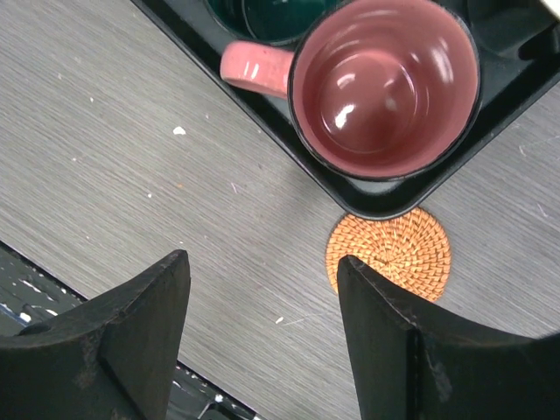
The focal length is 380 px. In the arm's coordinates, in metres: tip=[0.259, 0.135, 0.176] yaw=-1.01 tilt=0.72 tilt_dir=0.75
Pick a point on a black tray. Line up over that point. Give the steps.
Black tray: pixel (515, 80)
Spot straight below the gripper: (298, 202)
Gap right in the image ≈ 0.153 m
Gap up in the image ≈ 0.090 m
Image right, in the arm's axes = (cos(yaw), sin(yaw)) = (cos(-1.01), sin(-1.01)) = (0.532, -0.847)
Image up, in the arm's axes = (-sin(yaw), cos(yaw)) = (0.847, 0.532)
Move = gap right × image right + gap up × image up = 0.153 × (0.532, -0.847) + 0.090 × (0.847, 0.532) = (0.158, -0.082) m
Target = tip + move = (0.259, 0.135) + (0.158, -0.082) = (0.417, 0.053) m
Distance to move = √(0.158² + (-0.082)²) = 0.178 m
Lined up before the move (within 0.02 m)? 0.178 ≥ 0.02, so no
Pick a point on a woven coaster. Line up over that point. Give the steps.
Woven coaster: pixel (402, 245)
Spot straight below the gripper: (298, 202)
Gap right in the image ≈ 0.083 m
Gap up in the image ≈ -0.032 m
Image right, in the arm's axes = (cos(yaw), sin(yaw)) = (cos(-1.01), sin(-1.01)) = (0.532, -0.847)
Image up, in the arm's axes = (-sin(yaw), cos(yaw)) = (0.847, 0.532)
Move = gap right × image right + gap up × image up = 0.083 × (0.532, -0.847) + (-0.032) × (0.847, 0.532) = (0.017, -0.087) m
Target = tip + move = (0.259, 0.135) + (0.017, -0.087) = (0.276, 0.048) m
Distance to move = √(0.017² + (-0.087)²) = 0.089 m
Lined up before the move (within 0.02 m)? 0.089 ≥ 0.02, so no
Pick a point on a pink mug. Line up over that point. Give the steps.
Pink mug: pixel (376, 80)
Spot straight below the gripper: (298, 202)
Gap right in the image ≈ 0.058 m
Gap up in the image ≈ 0.092 m
Image right, in the arm's axes = (cos(yaw), sin(yaw)) = (cos(-1.01), sin(-1.01)) = (0.532, -0.847)
Image up, in the arm's axes = (-sin(yaw), cos(yaw)) = (0.847, 0.532)
Move = gap right × image right + gap up × image up = 0.058 × (0.532, -0.847) + 0.092 × (0.847, 0.532) = (0.109, 0.000) m
Target = tip + move = (0.259, 0.135) + (0.109, 0.000) = (0.368, 0.135) m
Distance to move = √(0.109² + 0.000²) = 0.109 m
Lined up before the move (within 0.02 m)? 0.109 ≥ 0.02, so no
